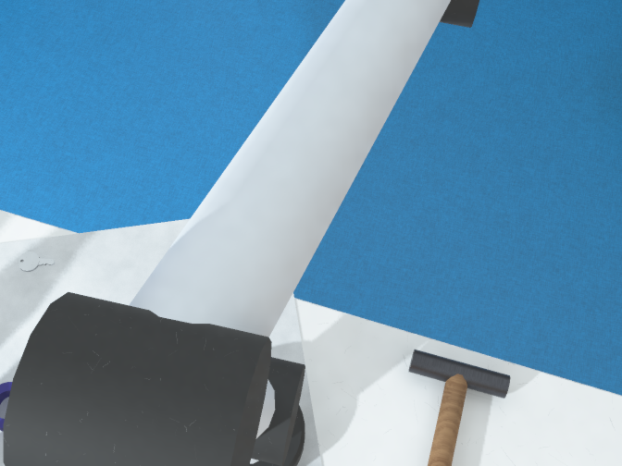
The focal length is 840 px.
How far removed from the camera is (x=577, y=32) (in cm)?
236.6

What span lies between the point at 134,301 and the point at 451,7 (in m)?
0.433

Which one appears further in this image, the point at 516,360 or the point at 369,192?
the point at 369,192

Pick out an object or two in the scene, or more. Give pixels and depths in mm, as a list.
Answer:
- hammer (454, 397): 941 mm
- key (32, 262): 1025 mm

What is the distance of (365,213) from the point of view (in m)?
2.091

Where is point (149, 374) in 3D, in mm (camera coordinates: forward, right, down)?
(385, -74, 65)

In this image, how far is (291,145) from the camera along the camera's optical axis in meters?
0.520

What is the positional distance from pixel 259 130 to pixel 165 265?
0.128 metres

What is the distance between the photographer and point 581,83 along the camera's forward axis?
2.287 metres

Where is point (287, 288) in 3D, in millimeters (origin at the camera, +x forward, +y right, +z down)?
(479, -13, 32)

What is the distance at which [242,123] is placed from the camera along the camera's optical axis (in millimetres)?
2204

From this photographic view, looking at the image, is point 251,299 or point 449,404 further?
point 449,404

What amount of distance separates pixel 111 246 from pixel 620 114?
5.366 feet

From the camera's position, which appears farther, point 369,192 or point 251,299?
point 369,192

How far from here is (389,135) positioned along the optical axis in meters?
2.197

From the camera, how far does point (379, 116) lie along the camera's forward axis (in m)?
0.590

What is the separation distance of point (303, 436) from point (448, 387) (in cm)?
17.4

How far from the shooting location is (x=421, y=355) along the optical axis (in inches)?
37.88
